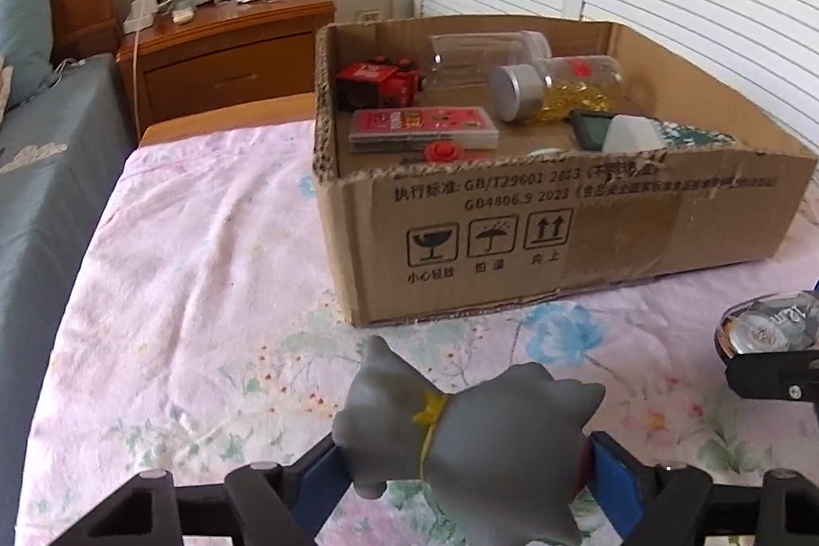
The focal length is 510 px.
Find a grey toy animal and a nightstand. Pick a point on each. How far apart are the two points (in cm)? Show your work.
Grey toy animal: pixel (501, 451), depth ≈ 12.1 cm
Nightstand: pixel (254, 50), depth ≈ 88.0 cm
Gap in the image plane ≈ 74.4 cm
Depth gap = 88.0 - 12.1 = 75.9 cm
Total distance = √(gap in the image plane² + depth gap²) = √(74.4² + 75.9²) = 106.3 cm
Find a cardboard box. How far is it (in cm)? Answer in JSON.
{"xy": [459, 238], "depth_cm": 19.4}
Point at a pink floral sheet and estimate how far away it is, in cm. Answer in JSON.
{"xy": [204, 352], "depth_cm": 20.5}
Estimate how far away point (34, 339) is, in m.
0.351
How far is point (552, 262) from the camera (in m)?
0.218
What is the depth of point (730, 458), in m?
0.184
